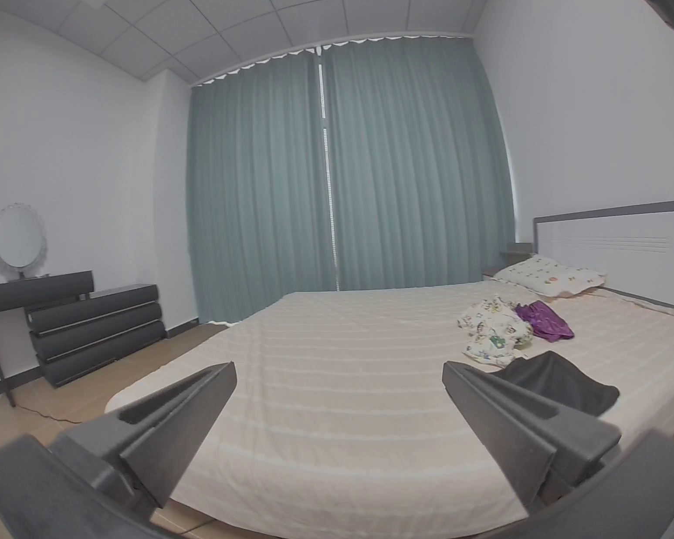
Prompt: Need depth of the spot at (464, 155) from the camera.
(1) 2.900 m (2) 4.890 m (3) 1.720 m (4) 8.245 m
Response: 3

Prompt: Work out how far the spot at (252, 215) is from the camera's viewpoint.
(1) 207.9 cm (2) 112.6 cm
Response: 1

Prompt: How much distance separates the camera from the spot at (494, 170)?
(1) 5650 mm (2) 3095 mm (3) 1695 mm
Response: 3

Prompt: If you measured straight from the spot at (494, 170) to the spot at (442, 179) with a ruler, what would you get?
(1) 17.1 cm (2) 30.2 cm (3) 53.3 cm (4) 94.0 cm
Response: 3

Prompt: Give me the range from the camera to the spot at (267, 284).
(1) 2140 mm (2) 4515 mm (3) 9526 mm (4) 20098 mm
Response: 1

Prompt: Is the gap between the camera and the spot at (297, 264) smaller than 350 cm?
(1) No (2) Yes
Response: 2

